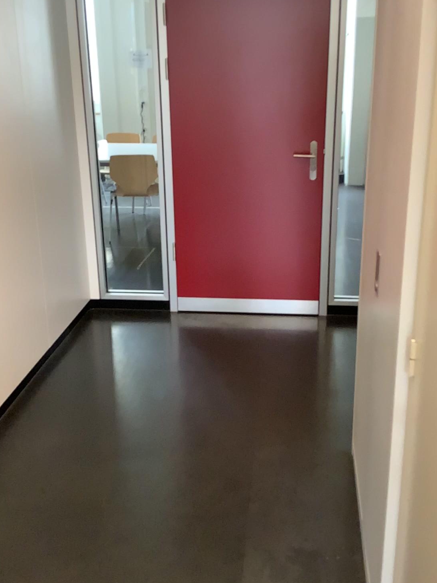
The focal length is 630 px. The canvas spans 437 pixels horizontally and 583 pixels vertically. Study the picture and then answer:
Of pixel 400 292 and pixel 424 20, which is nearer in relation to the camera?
pixel 424 20

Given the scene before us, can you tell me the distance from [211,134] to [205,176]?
262 mm

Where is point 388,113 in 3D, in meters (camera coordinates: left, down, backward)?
(-0.52, -0.54, -1.90)

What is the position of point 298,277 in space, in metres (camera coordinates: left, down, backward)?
(-0.52, -0.09, -4.09)

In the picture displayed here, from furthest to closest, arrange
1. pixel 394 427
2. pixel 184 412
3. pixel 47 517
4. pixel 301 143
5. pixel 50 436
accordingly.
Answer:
pixel 301 143, pixel 184 412, pixel 50 436, pixel 47 517, pixel 394 427

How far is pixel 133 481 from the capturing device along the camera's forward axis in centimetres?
256

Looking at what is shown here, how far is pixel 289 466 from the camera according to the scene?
2636 mm

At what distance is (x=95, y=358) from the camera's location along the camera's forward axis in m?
3.62

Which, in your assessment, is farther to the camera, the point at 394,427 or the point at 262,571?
the point at 262,571

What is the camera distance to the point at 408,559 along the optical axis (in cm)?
142

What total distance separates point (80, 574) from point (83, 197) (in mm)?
2437

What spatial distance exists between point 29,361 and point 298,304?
5.74 ft

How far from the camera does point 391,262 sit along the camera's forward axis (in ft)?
5.77

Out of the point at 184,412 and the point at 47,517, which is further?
the point at 184,412

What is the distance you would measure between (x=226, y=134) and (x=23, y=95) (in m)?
1.25

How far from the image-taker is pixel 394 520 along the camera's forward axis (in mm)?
1565

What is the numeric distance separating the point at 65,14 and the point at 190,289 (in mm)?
1837

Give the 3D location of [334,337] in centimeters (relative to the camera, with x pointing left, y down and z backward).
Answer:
(-71, 28, -388)

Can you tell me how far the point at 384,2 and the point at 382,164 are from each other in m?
0.49

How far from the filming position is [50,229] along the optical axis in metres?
3.50

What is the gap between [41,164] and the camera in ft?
10.9

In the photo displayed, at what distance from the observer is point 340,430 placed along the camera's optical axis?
9.42 ft

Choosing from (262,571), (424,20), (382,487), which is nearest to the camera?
(424,20)
